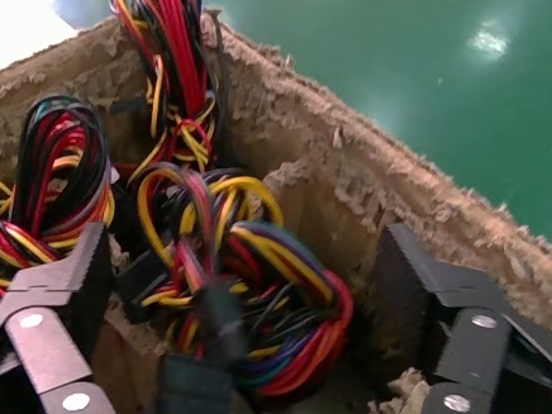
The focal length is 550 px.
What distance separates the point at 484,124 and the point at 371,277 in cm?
159.1

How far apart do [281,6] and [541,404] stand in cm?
200.9

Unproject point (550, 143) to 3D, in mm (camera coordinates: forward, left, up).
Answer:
(1657, -763, 177)

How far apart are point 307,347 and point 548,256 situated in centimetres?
7.9

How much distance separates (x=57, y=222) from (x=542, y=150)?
5.528 ft

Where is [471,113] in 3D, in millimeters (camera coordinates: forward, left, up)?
(1719, -570, 276)

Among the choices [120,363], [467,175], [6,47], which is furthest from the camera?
[467,175]

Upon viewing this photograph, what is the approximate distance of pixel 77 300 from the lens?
0.116 m

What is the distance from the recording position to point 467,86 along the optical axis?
1.788 meters

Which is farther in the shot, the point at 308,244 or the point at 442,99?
the point at 442,99

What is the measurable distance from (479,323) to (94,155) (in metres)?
0.114

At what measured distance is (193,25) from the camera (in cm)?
20.4

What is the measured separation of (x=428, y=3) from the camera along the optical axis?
2.040 m

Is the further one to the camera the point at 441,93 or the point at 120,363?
the point at 441,93

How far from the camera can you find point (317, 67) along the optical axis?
179.1 cm

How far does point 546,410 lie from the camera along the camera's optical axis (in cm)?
10.2

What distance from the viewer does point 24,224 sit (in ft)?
0.566

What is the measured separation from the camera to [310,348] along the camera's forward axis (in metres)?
0.187

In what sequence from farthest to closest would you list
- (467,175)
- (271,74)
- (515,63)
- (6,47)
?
(515,63), (467,175), (6,47), (271,74)

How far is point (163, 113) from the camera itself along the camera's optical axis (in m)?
0.222

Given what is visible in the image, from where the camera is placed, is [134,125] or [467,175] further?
[467,175]

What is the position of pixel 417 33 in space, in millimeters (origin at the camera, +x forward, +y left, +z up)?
(1933, -465, 582)

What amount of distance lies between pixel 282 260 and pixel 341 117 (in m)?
0.062
